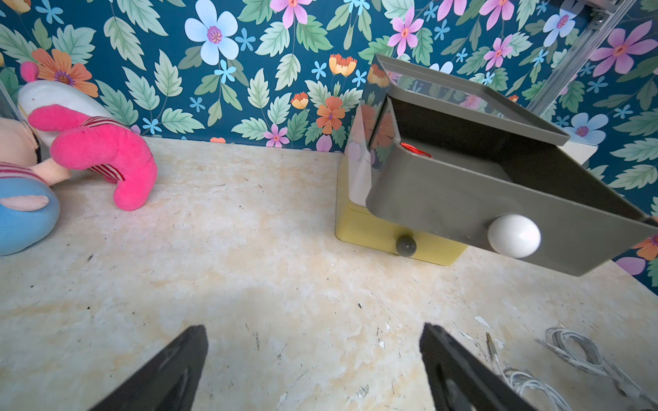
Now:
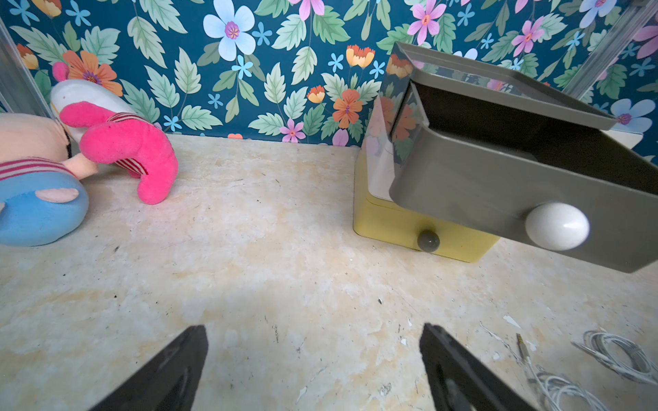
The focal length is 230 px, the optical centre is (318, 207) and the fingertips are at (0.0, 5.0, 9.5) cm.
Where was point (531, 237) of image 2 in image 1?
[492, 246]
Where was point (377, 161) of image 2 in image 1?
[357, 168]
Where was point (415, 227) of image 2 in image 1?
[393, 233]
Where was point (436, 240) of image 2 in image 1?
[413, 245]
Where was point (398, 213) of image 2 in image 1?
[377, 220]
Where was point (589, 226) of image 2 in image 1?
[540, 237]
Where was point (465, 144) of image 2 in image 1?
[433, 160]
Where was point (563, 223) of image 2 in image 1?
[518, 234]
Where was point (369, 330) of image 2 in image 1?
[348, 334]
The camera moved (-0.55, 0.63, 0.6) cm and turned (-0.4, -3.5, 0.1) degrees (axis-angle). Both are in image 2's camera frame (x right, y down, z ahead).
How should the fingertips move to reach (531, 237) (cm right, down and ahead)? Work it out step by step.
Match in image 1: (492, 246)
Lens distortion: small
Corrected for the turn = (492, 246) rotated by (0.4, 3.5, -0.1) degrees = (515, 246)
Shift in x = 515 − 531 = -16 px
Pixels from centre = 515 − 318 = 197 px
Depth = (focal length × move right − pixels from centre × move ahead) / shift = (230 × (-0.55) − 197 × 0.6) / (-16) = (-126.5 − 118.2) / (-16) = -244.7 / (-16) = 15.3 cm
Right of the camera ≈ 14.3 cm
Down from the camera ≈ 1.9 cm
From the fingertips = (right, down, depth) − fingertips = (14.3, 1.9, 15.3) − (0.0, 5.0, 9.5) = (14.3, -3.1, 5.8) cm
Would closing now pinch that exact spot? no
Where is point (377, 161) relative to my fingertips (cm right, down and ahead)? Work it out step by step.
Match in image 1: (357, 168)
Lens distortion: small
Corrected for the turn = (357, 168) rotated by (0.4, 3.5, -0.1) degrees = (372, 166)
Shift in x = 372 − 377 = -5 px, too small to triangulate
Estimated depth ≈ 29.5 cm
Right of the camera ≈ 7.6 cm
Down from the camera ≈ -5.5 cm
From the fingertips = (right, down, depth) − fingertips = (7.6, -5.5, 29.5) − (0.0, 5.0, 9.5) = (7.6, -10.5, 20.0) cm
Would closing now pinch that exact spot? no
